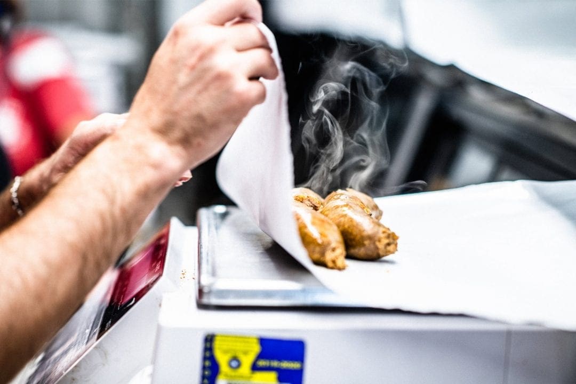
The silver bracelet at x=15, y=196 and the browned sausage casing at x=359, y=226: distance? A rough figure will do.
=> 476 mm
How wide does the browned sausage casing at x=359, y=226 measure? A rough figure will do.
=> 36 mm
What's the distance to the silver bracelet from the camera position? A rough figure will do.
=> 987 mm
